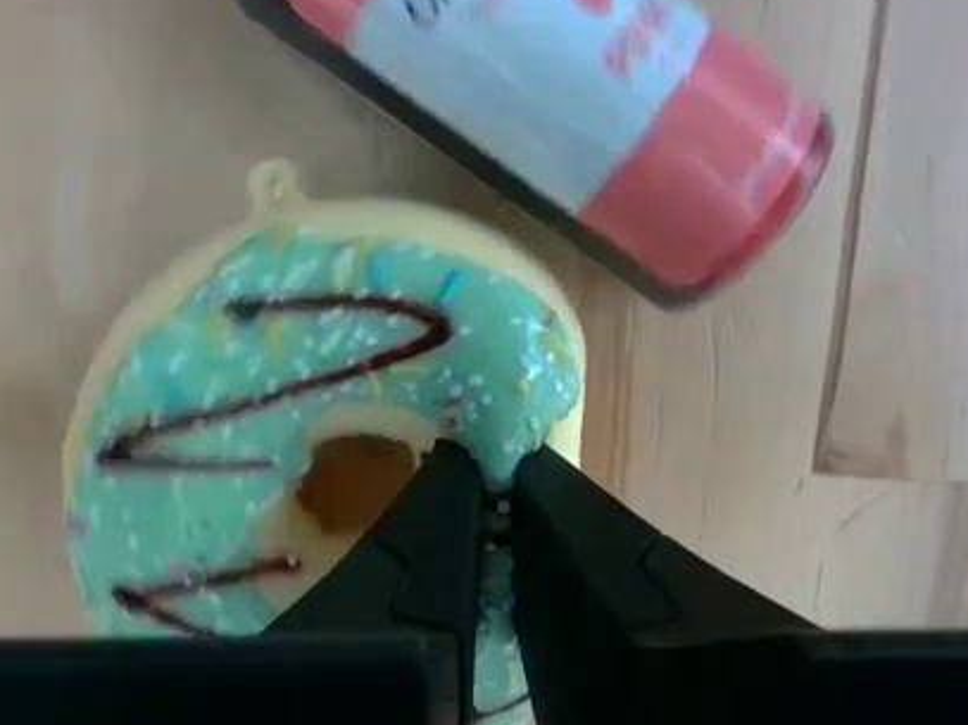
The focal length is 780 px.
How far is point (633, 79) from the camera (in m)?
0.088
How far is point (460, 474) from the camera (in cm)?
9.1
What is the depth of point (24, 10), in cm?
11.7
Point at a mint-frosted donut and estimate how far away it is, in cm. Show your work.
Position in the image: (357, 319)
Edges: (72, 527), (539, 267)
Apparent size = √((539 − 72)² + (527 − 267)²) = 534 px
Actual size ≈ 6.8 cm
Depth = focal length × actual size ÷ apparent size = 780 × 6.8 ÷ 534 = 9.9 cm
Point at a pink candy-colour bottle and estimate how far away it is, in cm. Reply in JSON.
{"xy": [507, 32], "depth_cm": 8.7}
